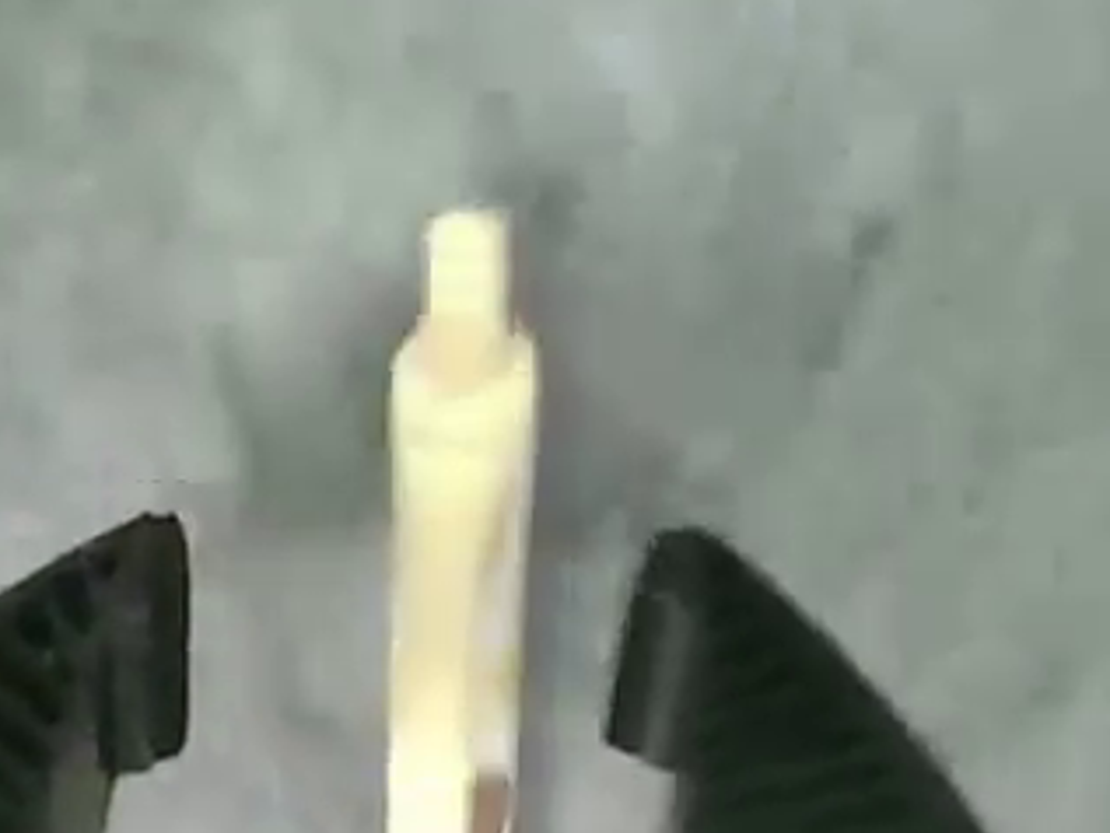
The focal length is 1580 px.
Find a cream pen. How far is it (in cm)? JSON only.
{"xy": [456, 425], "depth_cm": 11.4}
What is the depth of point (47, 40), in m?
0.112
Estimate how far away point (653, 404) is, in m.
0.123
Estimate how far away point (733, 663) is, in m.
0.108
